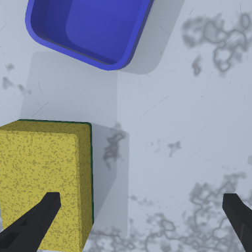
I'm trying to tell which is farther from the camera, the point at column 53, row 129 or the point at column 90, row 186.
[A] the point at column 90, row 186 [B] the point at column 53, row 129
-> [A] the point at column 90, row 186
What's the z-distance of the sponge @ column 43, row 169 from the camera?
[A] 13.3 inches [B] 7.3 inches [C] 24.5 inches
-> [B] 7.3 inches
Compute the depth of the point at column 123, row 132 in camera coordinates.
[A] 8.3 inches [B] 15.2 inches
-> [A] 8.3 inches
